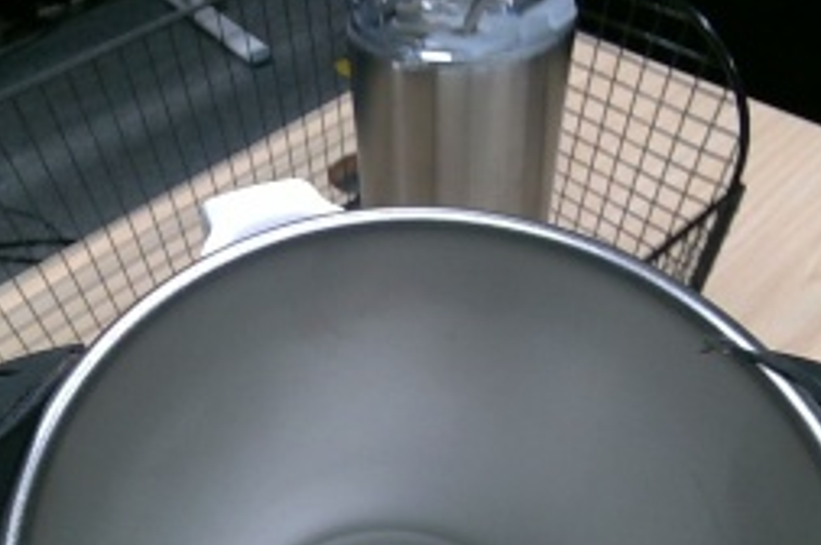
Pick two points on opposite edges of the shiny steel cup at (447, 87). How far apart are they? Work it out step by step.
True size: about 7.9 cm
Endpoints: (354, 80), (561, 96)
Size in the image = sqrt((561 - 354)^2 + (96 - 80)^2) = 208 px
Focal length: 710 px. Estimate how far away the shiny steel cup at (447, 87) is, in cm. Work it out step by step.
Depth = focal length * true size / size in the image = 710 * 7.9 / 208 = 27.0 cm
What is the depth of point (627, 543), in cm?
9.3
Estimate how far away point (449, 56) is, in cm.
24.6
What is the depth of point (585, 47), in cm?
57.2
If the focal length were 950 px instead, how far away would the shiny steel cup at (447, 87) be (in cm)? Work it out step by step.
Depth = focal length * true size / size in the image = 950 * 7.9 / 208 = 36.1 cm
